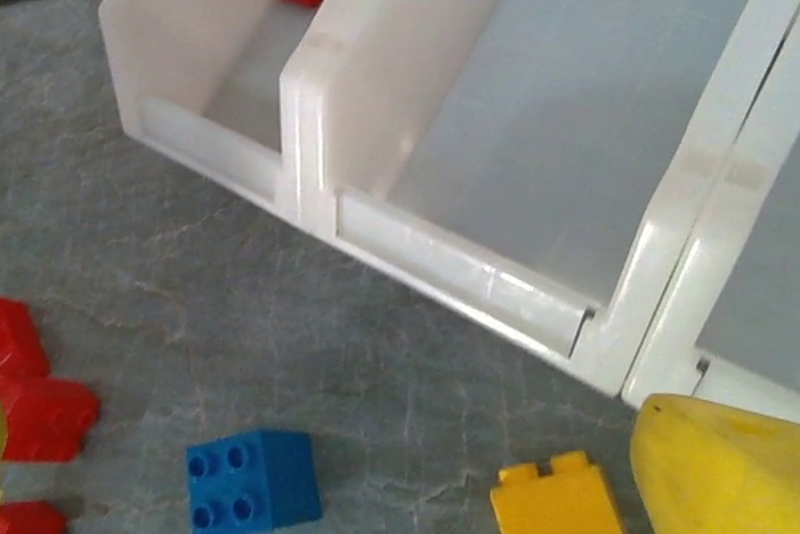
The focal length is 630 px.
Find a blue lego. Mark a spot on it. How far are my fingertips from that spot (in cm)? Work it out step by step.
Where the fingertips would meet: pixel (320, 424), depth ≈ 9.3 cm
Blue lego: pixel (253, 483), depth ≈ 20.9 cm
Ahead = object depth − fingertip depth = 20.9 − 9.3 = 11.6 cm
Right of the fingertips ≈ -2.2 cm
Down from the fingertips ≈ 6.3 cm
Total distance = √(ahead² + right² + down²) = √(11.6² + (-2.2)² + 6.3²) = 13.4 cm
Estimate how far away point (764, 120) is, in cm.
14.3
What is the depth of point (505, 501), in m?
0.18
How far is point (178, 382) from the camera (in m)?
0.28
